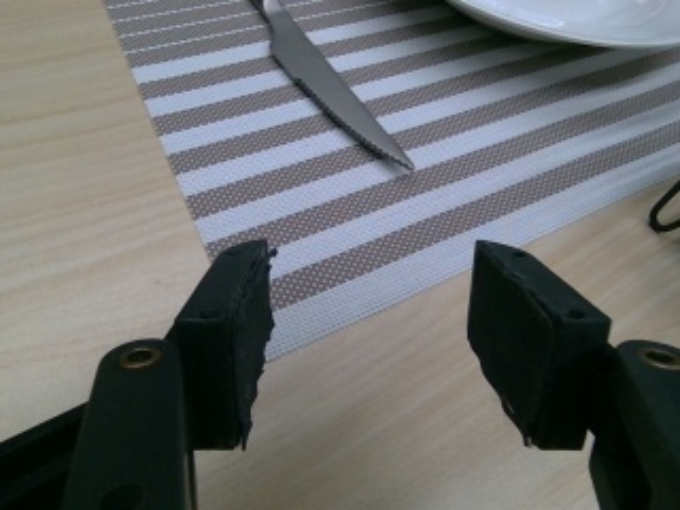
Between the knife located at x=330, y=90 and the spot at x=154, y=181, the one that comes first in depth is the spot at x=154, y=181.
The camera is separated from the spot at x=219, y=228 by seventeen centimetres.
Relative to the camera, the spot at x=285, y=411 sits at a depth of fourteen centimetres.
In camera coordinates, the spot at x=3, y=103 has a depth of nineteen centimetres.
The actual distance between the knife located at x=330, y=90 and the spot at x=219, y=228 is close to nine centimetres.
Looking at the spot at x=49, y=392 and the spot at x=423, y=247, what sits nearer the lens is the spot at x=49, y=392.
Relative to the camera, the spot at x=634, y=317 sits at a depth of seventeen centimetres.
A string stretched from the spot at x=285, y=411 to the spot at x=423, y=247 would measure eight centimetres.
